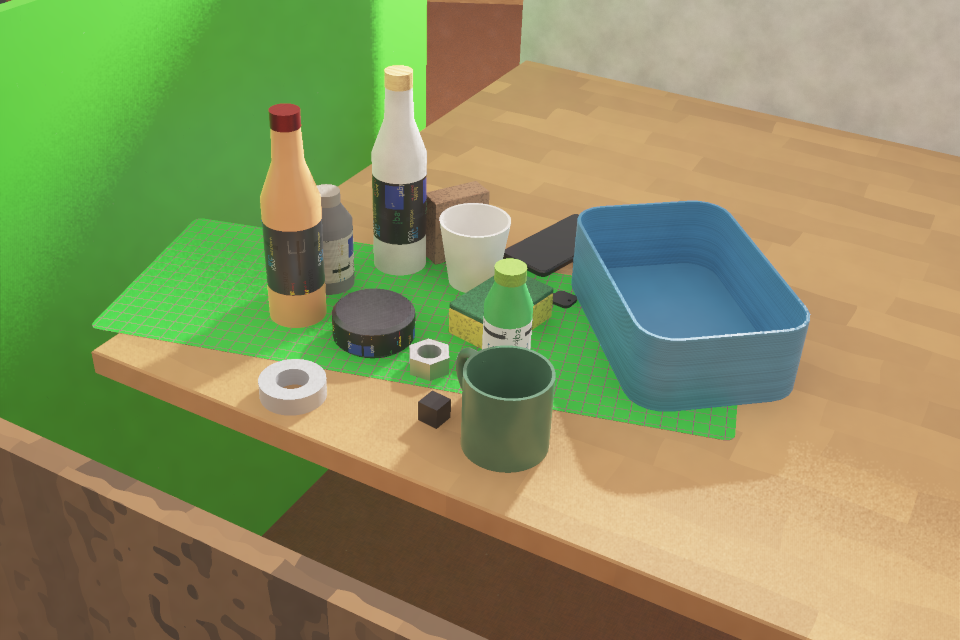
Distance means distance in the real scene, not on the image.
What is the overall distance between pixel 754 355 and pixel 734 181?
501mm

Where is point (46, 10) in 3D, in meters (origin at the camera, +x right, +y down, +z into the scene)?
(-0.468, -0.334, 1.171)

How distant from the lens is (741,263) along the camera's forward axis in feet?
3.869

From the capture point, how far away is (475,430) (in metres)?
0.947

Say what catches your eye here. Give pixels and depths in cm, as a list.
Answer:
- bottle (399,181): 116.4 cm
- key (564,299): 119.3 cm

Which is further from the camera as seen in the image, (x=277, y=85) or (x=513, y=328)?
(x=277, y=85)

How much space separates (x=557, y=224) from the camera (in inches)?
52.19

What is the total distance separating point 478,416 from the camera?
936mm

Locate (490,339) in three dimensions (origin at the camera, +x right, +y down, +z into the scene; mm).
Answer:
(10, 18, 1020)

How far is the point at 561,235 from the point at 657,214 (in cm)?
13.0

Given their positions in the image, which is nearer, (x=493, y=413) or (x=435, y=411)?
(x=493, y=413)

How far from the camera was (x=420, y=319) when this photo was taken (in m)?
1.156

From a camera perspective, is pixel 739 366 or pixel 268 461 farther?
pixel 268 461

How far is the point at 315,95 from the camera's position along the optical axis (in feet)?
5.461

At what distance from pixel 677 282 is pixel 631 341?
0.229 meters

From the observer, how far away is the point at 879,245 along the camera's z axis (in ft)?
4.359

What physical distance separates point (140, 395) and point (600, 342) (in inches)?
27.89

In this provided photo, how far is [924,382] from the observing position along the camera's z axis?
1.095m
